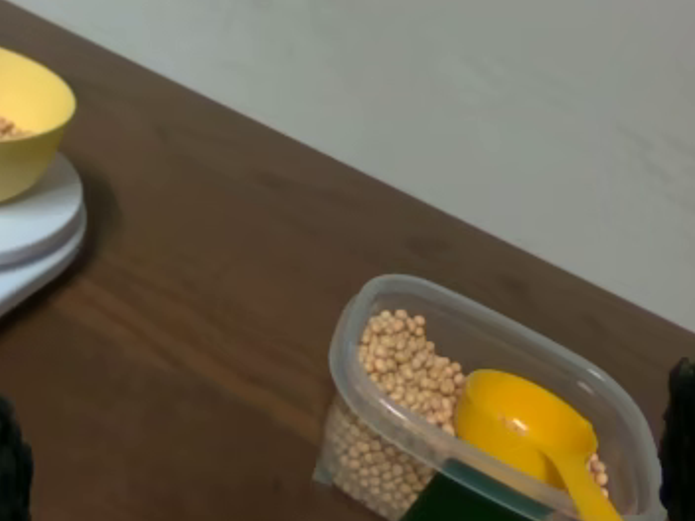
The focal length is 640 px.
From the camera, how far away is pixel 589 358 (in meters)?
0.504

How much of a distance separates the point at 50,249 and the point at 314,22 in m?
0.344

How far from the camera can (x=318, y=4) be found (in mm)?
563

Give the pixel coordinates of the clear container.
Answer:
(453,468)

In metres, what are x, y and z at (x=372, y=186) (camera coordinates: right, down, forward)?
(0.023, -0.071, 0.608)

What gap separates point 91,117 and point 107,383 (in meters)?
0.281

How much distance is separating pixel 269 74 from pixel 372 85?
10.1cm

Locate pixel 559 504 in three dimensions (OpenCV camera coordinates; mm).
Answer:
(83, 95, 259)

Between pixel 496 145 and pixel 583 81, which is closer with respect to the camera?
pixel 583 81

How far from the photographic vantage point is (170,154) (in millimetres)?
509

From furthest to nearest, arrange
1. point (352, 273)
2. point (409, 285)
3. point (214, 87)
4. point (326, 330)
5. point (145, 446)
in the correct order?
point (214, 87)
point (352, 273)
point (326, 330)
point (409, 285)
point (145, 446)

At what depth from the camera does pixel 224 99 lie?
62.9 cm

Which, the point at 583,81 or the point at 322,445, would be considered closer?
the point at 322,445

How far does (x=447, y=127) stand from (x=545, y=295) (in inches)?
6.83

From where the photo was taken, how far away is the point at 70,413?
0.945 feet

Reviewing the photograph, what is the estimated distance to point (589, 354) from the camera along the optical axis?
0.509m

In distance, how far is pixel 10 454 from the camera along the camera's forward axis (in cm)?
9.6

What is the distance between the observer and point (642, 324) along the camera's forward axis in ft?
1.927
